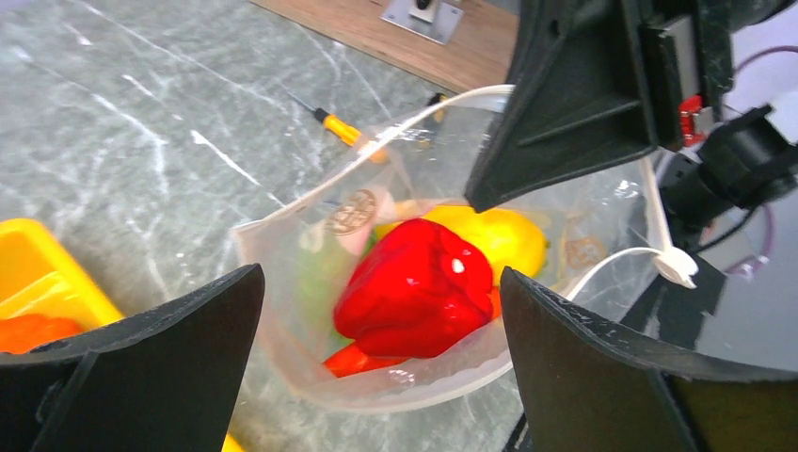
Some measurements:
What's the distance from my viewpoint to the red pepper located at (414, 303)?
about 21.3 cm

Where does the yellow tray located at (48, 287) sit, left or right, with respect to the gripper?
left

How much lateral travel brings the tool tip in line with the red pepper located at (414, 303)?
right 1.4 cm

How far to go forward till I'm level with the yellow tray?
about 8.3 cm

